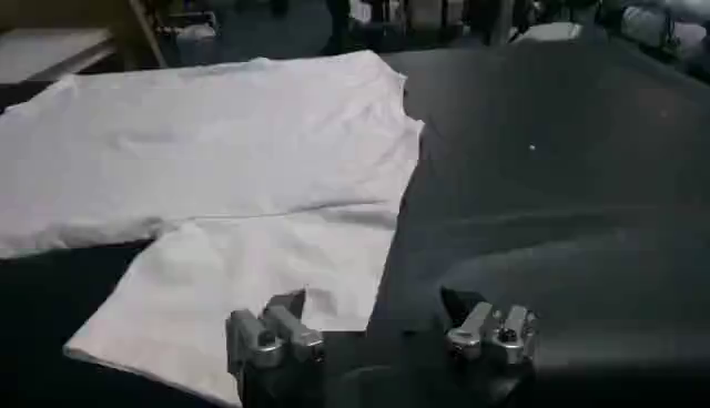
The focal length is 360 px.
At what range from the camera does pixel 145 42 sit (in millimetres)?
1144

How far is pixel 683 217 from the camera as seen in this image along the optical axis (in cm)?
28.6
